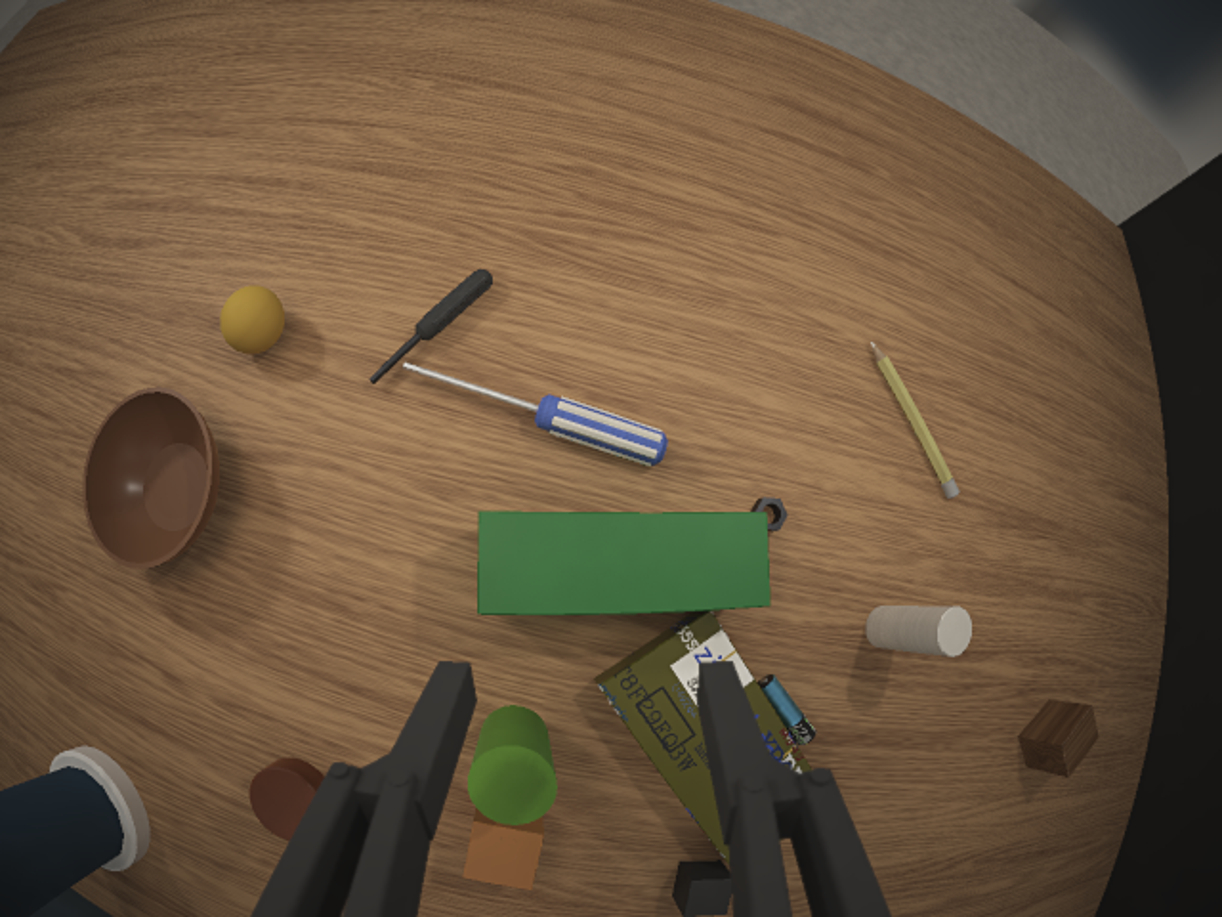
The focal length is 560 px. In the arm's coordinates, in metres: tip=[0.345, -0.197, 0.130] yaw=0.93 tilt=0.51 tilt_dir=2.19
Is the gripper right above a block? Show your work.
Block: at (621, 562)
Going straight down, the gripper lands at: (555, 634)
Offset right in the picture ≈ 0.027 m
Offset up in the picture ≈ 0.039 m
Picture right, in the arm's axes = (cos(yaw), sin(yaw)) = (cos(0.93), sin(0.93)) = (0.598, 0.802)
Picture up, in the arm's axes = (-sin(yaw), cos(yaw)) = (-0.802, 0.598)
Move = offset right · picture right + offset up · picture up = 0.027 · (0.598, 0.802) + 0.039 · (-0.802, 0.598) = (-0.015, 0.045) m
Target = tip + move = (0.345, -0.197) + (-0.015, 0.045) = (0.330, -0.152) m
Length of the move = √((-0.015)² + 0.045²) = 0.047 m
Lined up (within 0.02 m)? 0.047 ≥ 0.02, so no
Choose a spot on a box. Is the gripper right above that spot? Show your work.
Box: at (671, 711)
Going straight down, the gripper lands at: (555, 634)
Offset right in the picture ≈ 0.059 m
Offset up in the picture ≈ -0.042 m
Picture right, in the arm's axes = (cos(yaw), sin(yaw)) = (cos(0.93), sin(0.93)) = (0.598, 0.802)
Picture up, in the arm's axes = (-sin(yaw), cos(yaw)) = (-0.802, 0.598)
Move = offset right · picture right + offset up · picture up = 0.059 · (0.598, 0.802) + (-0.042) · (-0.802, 0.598) = (0.069, 0.022) m
Target = tip + move = (0.345, -0.197) + (0.069, 0.022) = (0.414, -0.175) m
Length of the move = √(0.069² + 0.022²) = 0.072 m
Lined up (within 0.02 m)? 0.072 ≥ 0.02, so no
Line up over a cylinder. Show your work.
Cylinder: at (512, 767)
Going straight down, the gripper lands at: (555, 634)
Offset right in the picture ≈ -0.024 m
Offset up in the picture ≈ -0.050 m
Picture right, in the arm's axes = (cos(yaw), sin(yaw)) = (cos(0.93), sin(0.93)) = (0.598, 0.802)
Picture up, in the arm's axes = (-sin(yaw), cos(yaw)) = (-0.802, 0.598)
Move = offset right · picture right + offset up · picture up = -0.024 · (0.598, 0.802) + (-0.050) · (-0.802, 0.598) = (0.026, -0.049) m
Target = tip + move = (0.345, -0.197) + (0.026, -0.049) = (0.371, -0.246) m
Length of the move = √(0.026² + (-0.049)²) = 0.055 m
Lined up already (within 0.02 m)? 0.055 ≥ 0.02, so no
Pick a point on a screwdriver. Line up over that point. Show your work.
Screwdriver: at (577, 423)
Going straight down, the gripper lands at: (555, 634)
Offset right in the picture ≈ 0.011 m
Offset up in the picture ≈ 0.116 m
Picture right, in the arm's axes = (cos(yaw), sin(yaw)) = (cos(0.93), sin(0.93)) = (0.598, 0.802)
Picture up, in the arm's axes = (-sin(yaw), cos(yaw)) = (-0.802, 0.598)
Move = offset right · picture right + offset up · picture up = 0.011 · (0.598, 0.802) + 0.116 · (-0.802, 0.598) = (-0.086, 0.078) m
Target = tip + move = (0.345, -0.197) + (-0.086, 0.078) = (0.259, -0.119) m
Length of the move = √((-0.086)² + 0.078²) = 0.116 m
Lined up already (within 0.02 m)? 0.116 ≥ 0.02, so no
